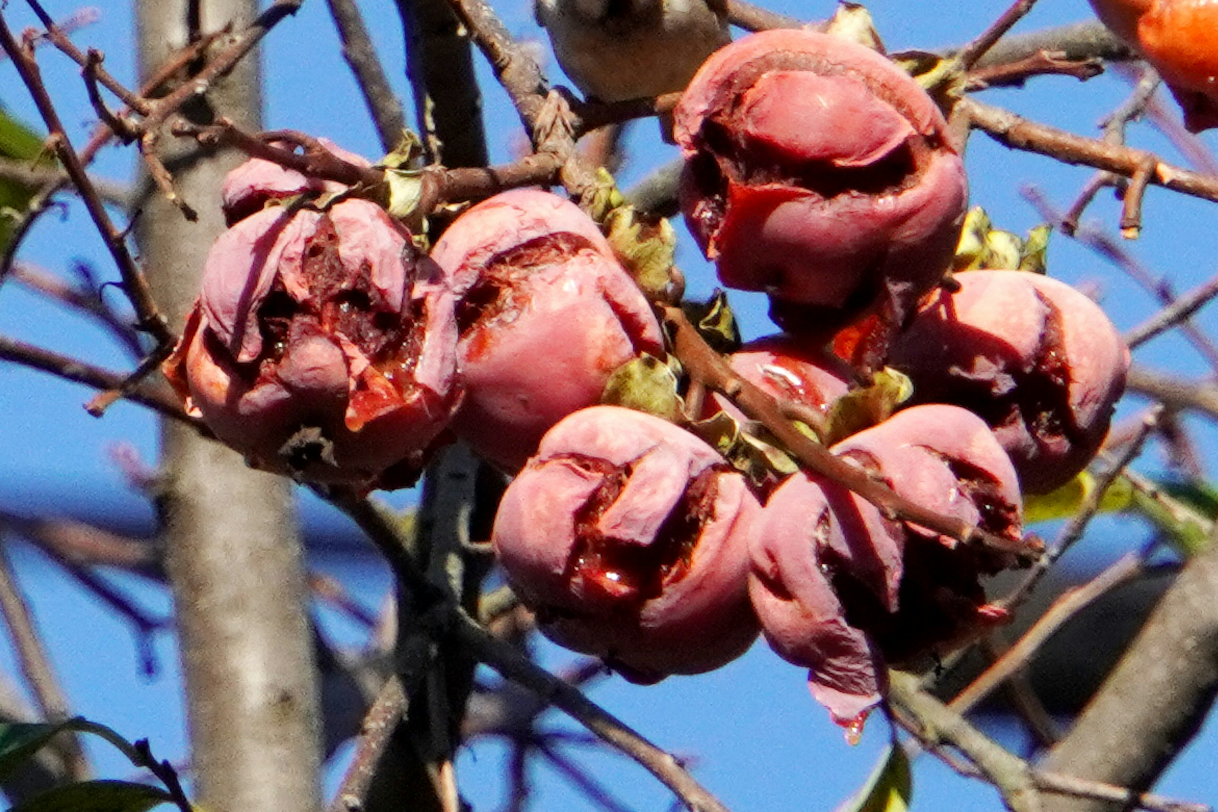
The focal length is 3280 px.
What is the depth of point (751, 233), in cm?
78.5
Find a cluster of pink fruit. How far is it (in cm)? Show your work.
Position in the image: (640, 480)
Endpoints: (191, 335), (1113, 404)
Apparent size = sqrt((1113 - 191)**2 + (404 - 335)**2) = 925 px
Actual size ~ 22.1 cm
Depth = focal length * actual size / apparent size = 3280 * 22.1 / 925 = 78.4 cm
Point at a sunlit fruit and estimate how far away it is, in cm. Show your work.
Position in the image: (633, 544)
Endpoints: (547, 434), (724, 663)
Apparent size = sqrt((724 - 547)**2 + (663 - 434)**2) = 289 px
Actual size ~ 6.9 cm
Depth = focal length * actual size / apparent size = 3280 * 6.9 / 289 = 78.3 cm
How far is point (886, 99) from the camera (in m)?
0.797
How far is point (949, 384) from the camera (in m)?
0.831
